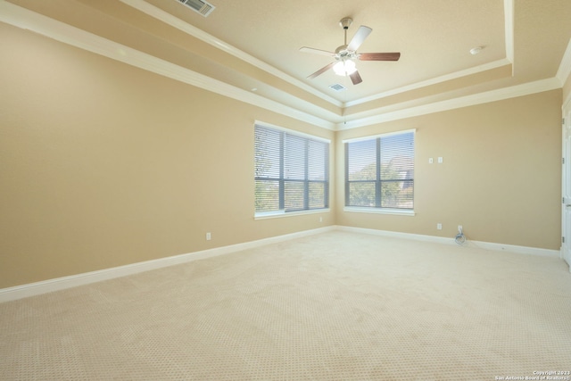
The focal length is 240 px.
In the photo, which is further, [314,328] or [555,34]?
[555,34]

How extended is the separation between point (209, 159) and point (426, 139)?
441cm

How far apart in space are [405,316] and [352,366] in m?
0.86

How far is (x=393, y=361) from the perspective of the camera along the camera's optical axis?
153 cm

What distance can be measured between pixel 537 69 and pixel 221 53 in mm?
4589

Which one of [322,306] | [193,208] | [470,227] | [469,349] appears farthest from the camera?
[470,227]

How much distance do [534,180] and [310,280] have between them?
418 centimetres

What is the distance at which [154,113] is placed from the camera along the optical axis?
10.8 feet

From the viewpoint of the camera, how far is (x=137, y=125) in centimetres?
315

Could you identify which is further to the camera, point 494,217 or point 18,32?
point 494,217

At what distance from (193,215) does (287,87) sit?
279 cm

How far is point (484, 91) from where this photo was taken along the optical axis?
14.0 ft

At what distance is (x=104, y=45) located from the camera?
2.85 meters

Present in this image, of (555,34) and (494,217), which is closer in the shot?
(555,34)

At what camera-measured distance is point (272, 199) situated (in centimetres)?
500

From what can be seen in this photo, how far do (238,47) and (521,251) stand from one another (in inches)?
223

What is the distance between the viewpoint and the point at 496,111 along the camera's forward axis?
169 inches

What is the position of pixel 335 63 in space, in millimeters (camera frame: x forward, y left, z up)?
(2920, -618, 1552)

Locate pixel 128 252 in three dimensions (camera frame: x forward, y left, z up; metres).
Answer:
(3.06, 2.02, -0.80)

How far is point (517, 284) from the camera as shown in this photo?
2777mm

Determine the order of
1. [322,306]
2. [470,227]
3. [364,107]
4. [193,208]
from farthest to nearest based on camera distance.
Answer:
[364,107], [470,227], [193,208], [322,306]

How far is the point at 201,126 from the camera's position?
3.78m

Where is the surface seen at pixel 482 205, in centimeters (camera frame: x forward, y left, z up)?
(441, -364, -28)
